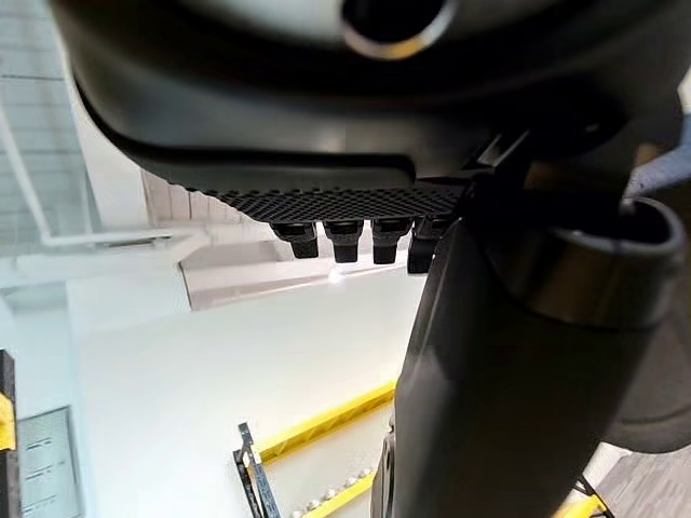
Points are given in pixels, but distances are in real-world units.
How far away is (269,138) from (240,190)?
0.021 m

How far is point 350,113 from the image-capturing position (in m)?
0.054

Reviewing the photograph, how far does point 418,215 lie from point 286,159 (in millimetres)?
38

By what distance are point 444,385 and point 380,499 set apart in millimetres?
77

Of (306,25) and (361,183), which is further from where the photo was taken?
(361,183)

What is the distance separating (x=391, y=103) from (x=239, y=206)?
0.163ft

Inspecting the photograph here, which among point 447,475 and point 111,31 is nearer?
point 111,31

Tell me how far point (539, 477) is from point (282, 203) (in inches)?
3.13

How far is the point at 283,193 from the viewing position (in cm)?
7.7

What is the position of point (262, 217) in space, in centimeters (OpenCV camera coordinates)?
(-2.8, -1.5, 9.4)

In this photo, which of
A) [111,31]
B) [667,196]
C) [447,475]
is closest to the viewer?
[111,31]

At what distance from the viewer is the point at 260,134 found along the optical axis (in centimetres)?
5.7

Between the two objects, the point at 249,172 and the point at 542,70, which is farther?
the point at 249,172

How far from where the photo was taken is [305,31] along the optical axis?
4.3cm

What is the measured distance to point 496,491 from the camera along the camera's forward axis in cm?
6.4

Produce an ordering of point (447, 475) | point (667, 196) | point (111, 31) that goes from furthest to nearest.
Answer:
point (667, 196)
point (447, 475)
point (111, 31)

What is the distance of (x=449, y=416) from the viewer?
0.061 m

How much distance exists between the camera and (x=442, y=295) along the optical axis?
0.212 feet

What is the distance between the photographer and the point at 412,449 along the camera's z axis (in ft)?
0.246

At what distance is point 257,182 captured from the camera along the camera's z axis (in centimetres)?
7.1

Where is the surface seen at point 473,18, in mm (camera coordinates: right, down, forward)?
(14, -32, 41)

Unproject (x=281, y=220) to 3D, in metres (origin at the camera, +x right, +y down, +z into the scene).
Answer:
(-0.024, -0.015, 0.099)
